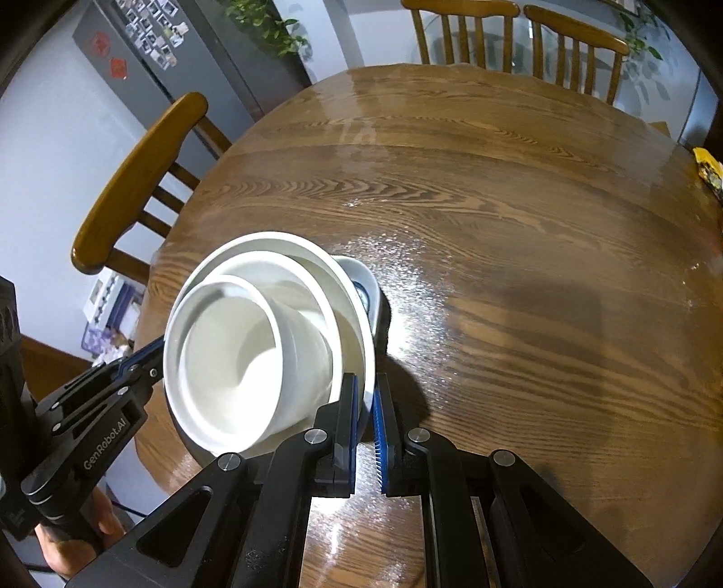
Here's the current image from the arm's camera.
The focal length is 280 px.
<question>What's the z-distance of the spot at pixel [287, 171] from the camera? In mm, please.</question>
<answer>344 mm</answer>
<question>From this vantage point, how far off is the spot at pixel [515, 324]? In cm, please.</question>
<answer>20.1 cm</answer>
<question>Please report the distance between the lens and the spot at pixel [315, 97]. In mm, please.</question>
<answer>427 mm</answer>
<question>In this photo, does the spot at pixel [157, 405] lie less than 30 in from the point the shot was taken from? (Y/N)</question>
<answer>Y</answer>
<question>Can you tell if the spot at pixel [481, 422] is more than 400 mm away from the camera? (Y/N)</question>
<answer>N</answer>
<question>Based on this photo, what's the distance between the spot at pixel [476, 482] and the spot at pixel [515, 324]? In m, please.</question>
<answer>0.171 m</answer>
